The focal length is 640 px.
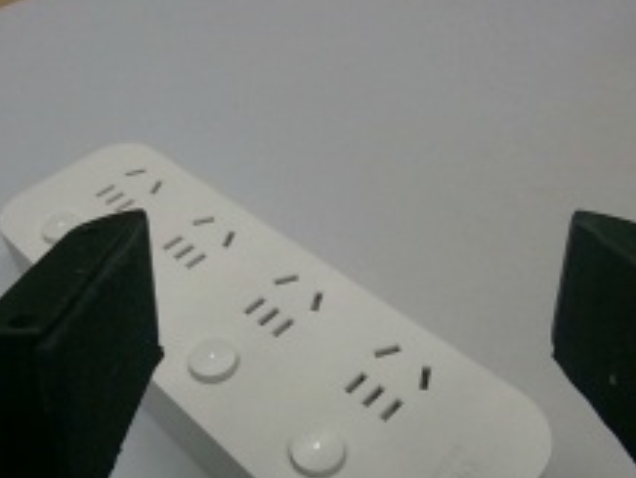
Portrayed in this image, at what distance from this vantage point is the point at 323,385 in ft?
0.574

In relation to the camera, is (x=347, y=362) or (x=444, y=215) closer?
(x=347, y=362)

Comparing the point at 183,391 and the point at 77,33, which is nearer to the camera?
the point at 183,391

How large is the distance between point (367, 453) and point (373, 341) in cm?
3.6

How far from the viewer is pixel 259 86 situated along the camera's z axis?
1.154 ft

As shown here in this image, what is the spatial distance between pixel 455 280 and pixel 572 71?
0.174 metres

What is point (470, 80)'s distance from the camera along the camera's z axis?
1.144 ft

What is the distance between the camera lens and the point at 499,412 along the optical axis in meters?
0.166

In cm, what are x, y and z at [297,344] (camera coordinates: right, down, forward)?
(-0.6, 3.1, 18.5)

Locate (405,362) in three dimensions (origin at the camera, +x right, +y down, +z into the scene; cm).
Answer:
(2.5, 3.5, 17.9)

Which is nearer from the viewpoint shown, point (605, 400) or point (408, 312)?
point (605, 400)

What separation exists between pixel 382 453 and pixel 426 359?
0.032 m

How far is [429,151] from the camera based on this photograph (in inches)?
11.94

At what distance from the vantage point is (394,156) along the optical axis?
11.88 inches

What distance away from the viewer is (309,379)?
176 mm

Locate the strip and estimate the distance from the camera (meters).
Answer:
(279, 370), 0.179 meters

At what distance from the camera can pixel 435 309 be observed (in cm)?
23.3

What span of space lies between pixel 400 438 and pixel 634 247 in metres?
0.089
